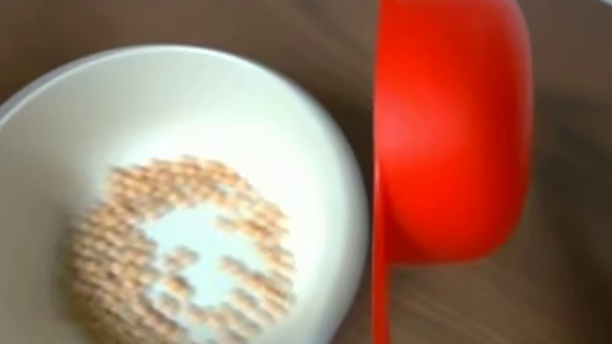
Q: How far away from the viewer does the surface at (553, 237) sit (cm)?
A: 35.6 centimeters
Q: Can you tell how far the surface at (32, 212) is from the camera (cm)?
A: 29.8 centimeters
Q: What's the range from the camera to the surface at (112, 330) (cm)?
A: 29.4 centimeters
Q: Guess how far the surface at (322, 257) is from the lens. I need it in cm.
A: 28.6 centimeters
Q: How far back from the lens is the surface at (62, 233) (cm)?
A: 31.2 centimeters
Q: Work out how far the surface at (557, 10) is from the camera's viewpoint. I need it in cm.
A: 42.8 centimeters
